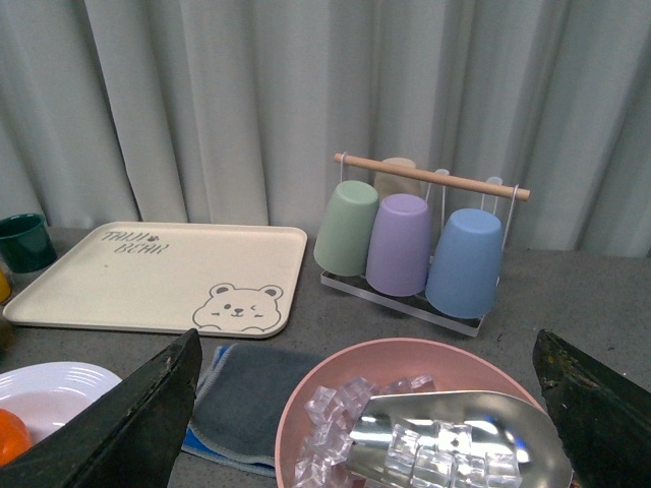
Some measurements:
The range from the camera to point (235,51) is 55 cm.
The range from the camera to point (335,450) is 30 cm.
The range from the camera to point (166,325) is 52 cm.
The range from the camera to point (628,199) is 64 cm.
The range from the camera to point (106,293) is 58 cm.
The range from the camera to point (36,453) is 6 cm.
